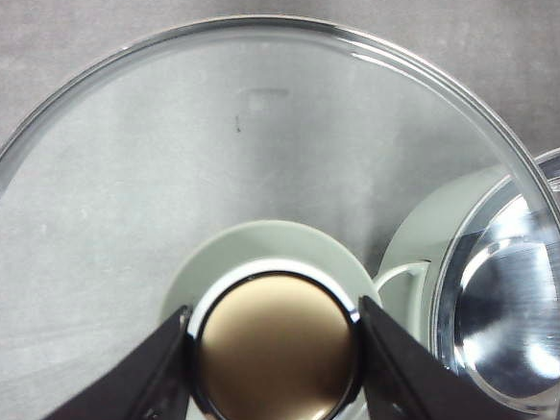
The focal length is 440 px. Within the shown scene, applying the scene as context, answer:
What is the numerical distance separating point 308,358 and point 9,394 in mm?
367

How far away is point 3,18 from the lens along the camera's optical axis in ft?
1.346

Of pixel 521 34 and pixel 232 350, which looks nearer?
pixel 232 350

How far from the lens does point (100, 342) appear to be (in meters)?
0.375

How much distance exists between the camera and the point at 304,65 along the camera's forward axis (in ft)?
1.355

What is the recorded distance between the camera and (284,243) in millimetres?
132

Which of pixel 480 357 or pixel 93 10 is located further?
pixel 93 10

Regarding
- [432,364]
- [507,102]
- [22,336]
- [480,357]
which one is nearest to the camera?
[432,364]

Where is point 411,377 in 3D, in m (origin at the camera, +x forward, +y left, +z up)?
(0.083, -0.025, -0.031)

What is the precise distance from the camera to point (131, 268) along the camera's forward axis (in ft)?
1.261

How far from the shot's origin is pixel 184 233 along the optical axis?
39.0 cm

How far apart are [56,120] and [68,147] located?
0.839 feet

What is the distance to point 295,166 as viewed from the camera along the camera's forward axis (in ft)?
1.314

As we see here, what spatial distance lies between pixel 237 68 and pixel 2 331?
30.8cm

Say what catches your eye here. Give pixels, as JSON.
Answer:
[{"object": "glass lid", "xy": [252, 152]}]

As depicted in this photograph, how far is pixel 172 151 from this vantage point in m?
0.399

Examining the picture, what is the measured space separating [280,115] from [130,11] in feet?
0.573

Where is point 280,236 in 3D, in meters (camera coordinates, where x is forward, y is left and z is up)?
(0.134, 0.000, -0.008)
